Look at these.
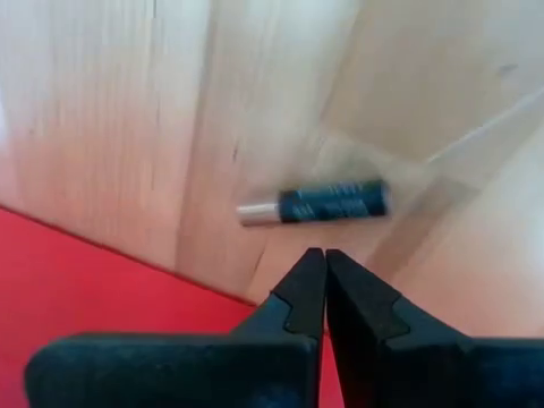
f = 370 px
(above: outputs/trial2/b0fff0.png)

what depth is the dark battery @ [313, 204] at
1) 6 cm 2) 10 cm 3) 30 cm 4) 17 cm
2)
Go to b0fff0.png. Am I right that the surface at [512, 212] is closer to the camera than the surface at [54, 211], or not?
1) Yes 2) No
1)
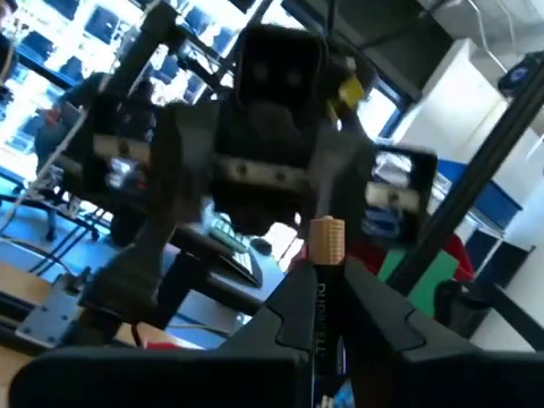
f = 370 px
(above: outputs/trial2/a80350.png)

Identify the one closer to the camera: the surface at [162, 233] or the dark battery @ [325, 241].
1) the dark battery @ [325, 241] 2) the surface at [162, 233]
1)
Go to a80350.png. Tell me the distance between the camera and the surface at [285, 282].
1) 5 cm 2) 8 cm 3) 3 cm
2)
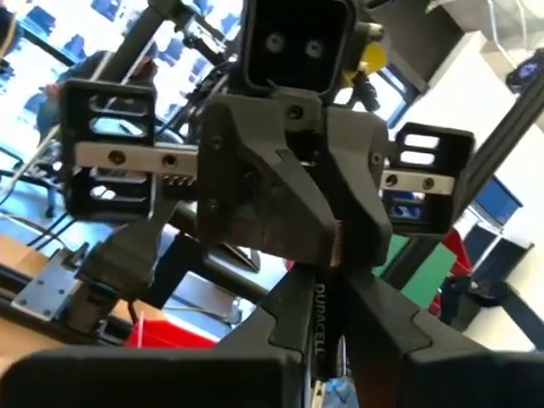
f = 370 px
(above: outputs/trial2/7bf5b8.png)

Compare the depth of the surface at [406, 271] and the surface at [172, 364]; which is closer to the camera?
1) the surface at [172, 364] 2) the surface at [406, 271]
1)
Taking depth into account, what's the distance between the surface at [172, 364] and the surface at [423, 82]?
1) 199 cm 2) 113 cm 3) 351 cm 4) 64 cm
3)
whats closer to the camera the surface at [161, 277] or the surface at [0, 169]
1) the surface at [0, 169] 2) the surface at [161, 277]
2)
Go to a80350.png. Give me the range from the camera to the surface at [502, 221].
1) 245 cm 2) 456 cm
1)
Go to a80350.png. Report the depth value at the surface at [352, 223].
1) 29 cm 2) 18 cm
2)
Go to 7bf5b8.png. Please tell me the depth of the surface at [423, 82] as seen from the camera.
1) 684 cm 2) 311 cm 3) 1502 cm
2)
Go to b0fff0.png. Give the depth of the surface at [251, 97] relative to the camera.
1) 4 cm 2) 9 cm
2)
